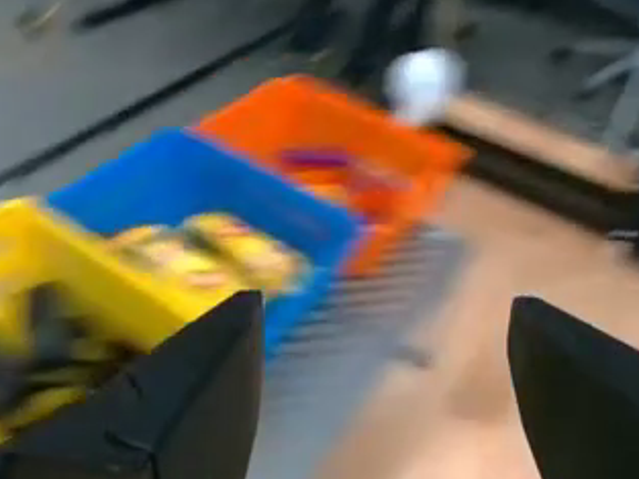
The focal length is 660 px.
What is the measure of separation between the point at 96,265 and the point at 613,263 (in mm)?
524

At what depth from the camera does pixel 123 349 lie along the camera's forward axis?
0.377 meters

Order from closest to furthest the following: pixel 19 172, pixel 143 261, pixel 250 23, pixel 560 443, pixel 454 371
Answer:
pixel 560 443
pixel 143 261
pixel 454 371
pixel 19 172
pixel 250 23

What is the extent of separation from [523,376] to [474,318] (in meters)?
0.518

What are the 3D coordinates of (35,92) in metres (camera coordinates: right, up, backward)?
(-0.937, 0.487, -2.150)

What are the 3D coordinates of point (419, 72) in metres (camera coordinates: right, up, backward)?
(0.100, 0.167, -0.650)

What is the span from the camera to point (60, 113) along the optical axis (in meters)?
2.073

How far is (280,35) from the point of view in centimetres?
257.8

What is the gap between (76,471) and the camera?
1.76 inches

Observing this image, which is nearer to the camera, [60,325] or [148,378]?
[148,378]

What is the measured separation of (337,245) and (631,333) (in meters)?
0.328

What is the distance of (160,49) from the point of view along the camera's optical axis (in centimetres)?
241.6

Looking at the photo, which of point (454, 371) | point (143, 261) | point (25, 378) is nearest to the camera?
point (25, 378)

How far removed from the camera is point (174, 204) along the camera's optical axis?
491 millimetres

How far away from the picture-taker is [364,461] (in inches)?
19.29

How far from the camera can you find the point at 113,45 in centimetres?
241.6

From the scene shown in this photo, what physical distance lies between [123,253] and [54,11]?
98.22 inches

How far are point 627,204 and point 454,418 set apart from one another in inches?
14.01

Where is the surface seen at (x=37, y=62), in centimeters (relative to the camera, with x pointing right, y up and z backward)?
(-99.4, 62.8, -229.3)

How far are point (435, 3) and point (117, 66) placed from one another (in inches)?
44.71

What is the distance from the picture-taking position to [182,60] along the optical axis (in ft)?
7.755

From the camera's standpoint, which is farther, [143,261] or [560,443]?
[143,261]

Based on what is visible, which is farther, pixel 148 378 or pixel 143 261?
pixel 143 261
